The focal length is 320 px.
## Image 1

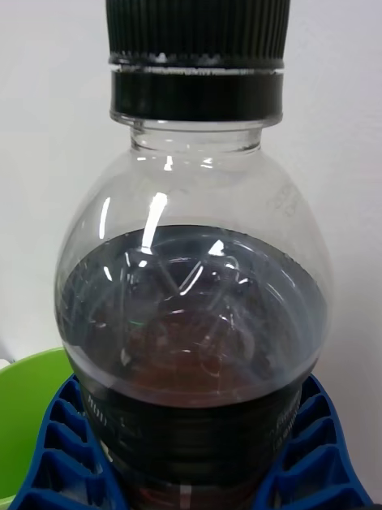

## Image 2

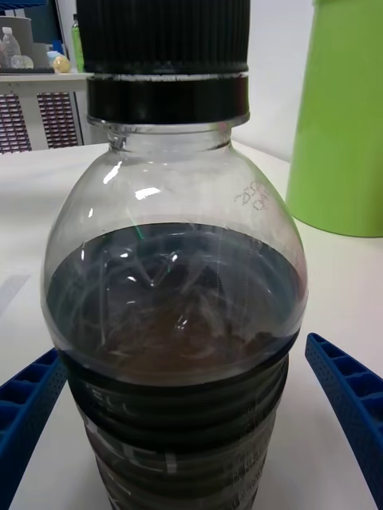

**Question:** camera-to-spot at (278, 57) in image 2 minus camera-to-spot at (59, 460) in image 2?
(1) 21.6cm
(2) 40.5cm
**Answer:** 2

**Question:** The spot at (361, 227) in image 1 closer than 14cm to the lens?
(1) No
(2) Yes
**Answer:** 1

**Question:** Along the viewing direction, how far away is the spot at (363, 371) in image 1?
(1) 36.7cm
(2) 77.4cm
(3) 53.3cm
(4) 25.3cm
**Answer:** 1

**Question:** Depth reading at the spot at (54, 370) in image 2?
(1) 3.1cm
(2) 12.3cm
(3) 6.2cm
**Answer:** 2

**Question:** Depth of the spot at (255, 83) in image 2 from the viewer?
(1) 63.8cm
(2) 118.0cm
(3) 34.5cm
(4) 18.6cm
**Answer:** 1

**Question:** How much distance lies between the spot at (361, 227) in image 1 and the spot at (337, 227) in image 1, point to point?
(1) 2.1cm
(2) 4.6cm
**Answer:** 1

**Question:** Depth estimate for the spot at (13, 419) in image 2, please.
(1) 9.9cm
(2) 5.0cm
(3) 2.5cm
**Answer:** 1

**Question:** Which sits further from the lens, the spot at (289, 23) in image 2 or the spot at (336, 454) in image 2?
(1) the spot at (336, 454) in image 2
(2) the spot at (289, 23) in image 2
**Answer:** 2

